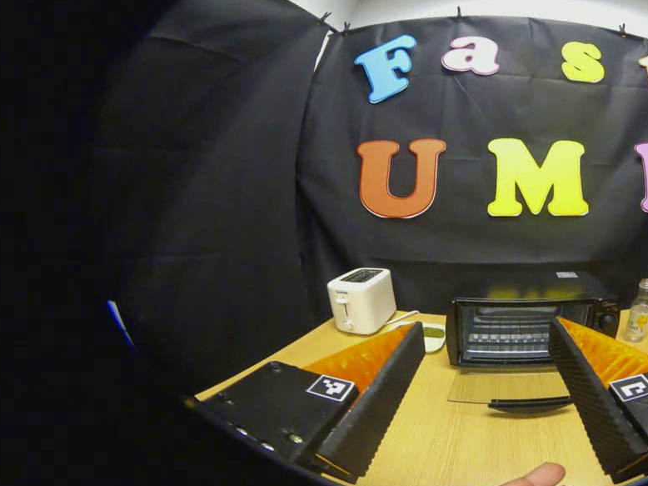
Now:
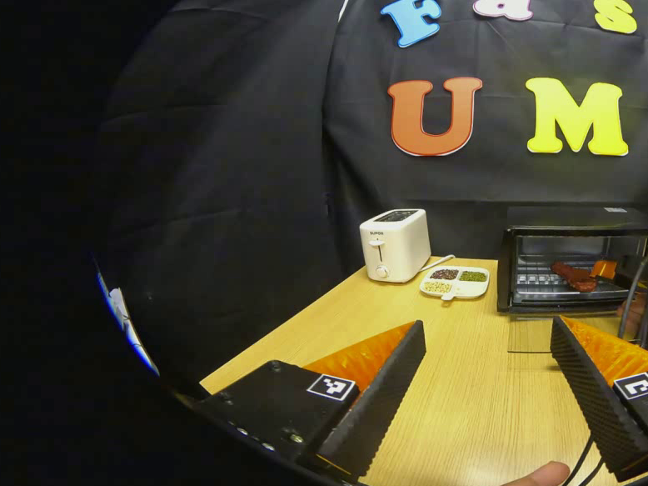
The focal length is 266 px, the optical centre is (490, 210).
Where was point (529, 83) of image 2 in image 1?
[491, 145]
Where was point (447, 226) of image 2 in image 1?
[411, 284]
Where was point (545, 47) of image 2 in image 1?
[510, 103]
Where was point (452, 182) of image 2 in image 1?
[416, 243]
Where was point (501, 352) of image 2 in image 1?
[448, 399]
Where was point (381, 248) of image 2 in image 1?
[346, 305]
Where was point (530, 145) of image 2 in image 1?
[491, 209]
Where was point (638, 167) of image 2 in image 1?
[598, 225]
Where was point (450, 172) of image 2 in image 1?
[414, 234]
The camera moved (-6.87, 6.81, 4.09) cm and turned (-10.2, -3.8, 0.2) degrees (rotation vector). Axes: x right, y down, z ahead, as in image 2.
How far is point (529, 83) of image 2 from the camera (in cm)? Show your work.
Same point in image 1: (491, 145)
Lens distortion: too large to triangulate
Depth ≈ 77.5 cm
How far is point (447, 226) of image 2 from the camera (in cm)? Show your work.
Same point in image 1: (411, 284)
Lens distortion: too large to triangulate
Depth ≈ 85.3 cm
